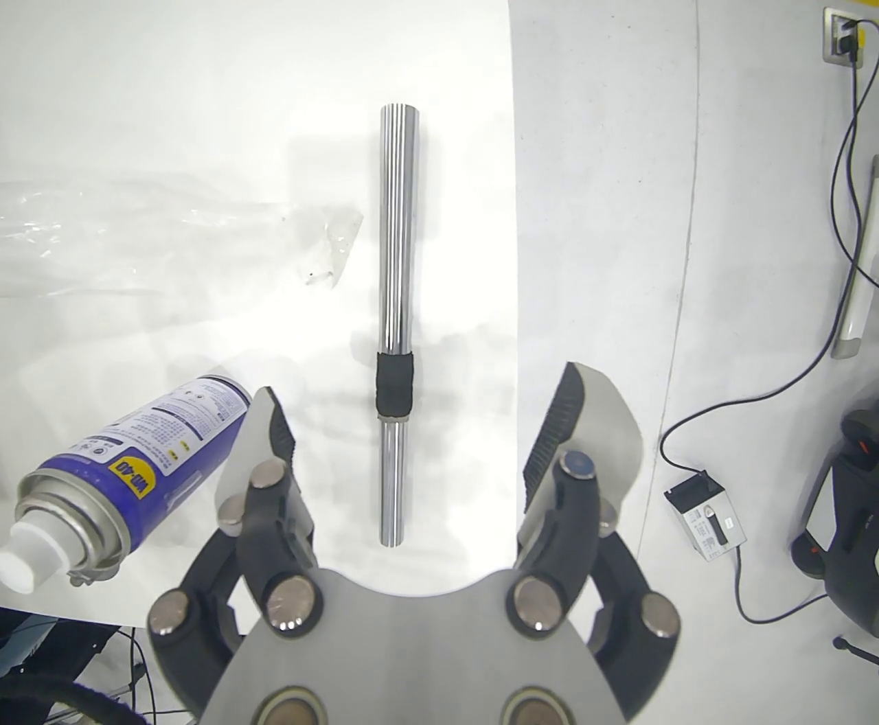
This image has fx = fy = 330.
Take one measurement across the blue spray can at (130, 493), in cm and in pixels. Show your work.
True size ≈ 4.1 cm
Endpoints: (78, 443), (160, 521)
Size in pixels = sqrt((160 - 78)^2 + (521 - 443)^2) = 113 px
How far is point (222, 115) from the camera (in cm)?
14.4
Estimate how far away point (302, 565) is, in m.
0.067
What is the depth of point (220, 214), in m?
0.158
